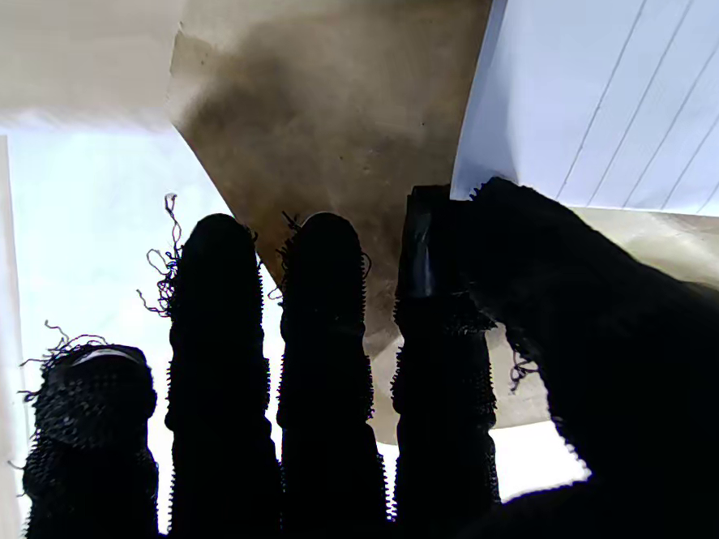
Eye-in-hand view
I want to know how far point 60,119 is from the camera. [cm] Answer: 38.4
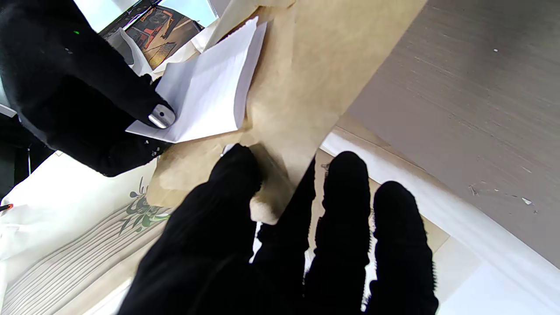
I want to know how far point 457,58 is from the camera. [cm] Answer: 24.4
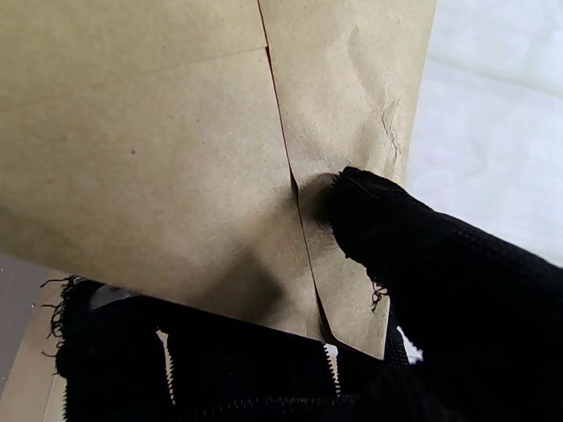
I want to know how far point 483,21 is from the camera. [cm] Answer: 68.2
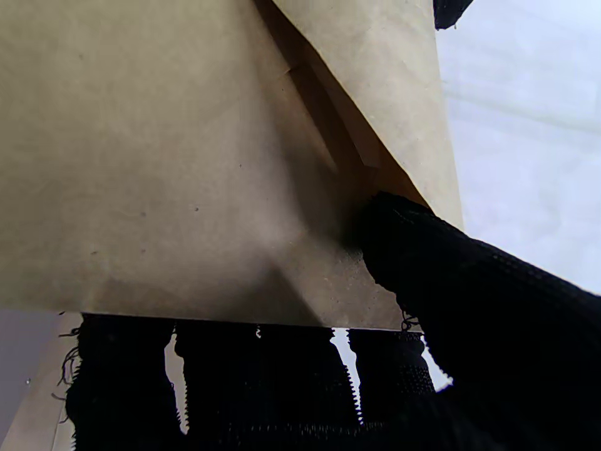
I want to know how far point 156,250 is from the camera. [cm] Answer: 8.2
